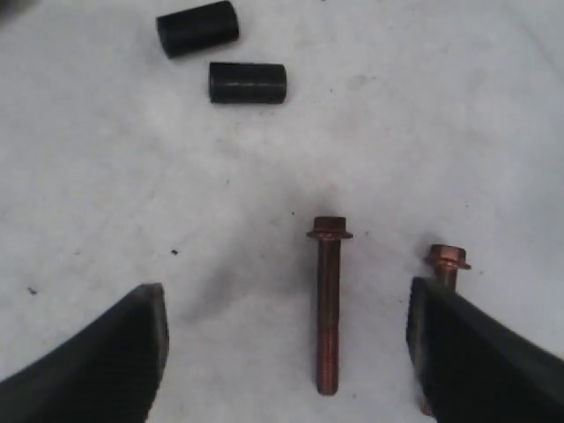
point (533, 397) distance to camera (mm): 65
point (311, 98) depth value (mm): 207
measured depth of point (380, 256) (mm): 203
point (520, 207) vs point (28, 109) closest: point (28, 109)
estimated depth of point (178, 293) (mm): 180
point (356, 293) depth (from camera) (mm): 198
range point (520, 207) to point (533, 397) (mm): 183
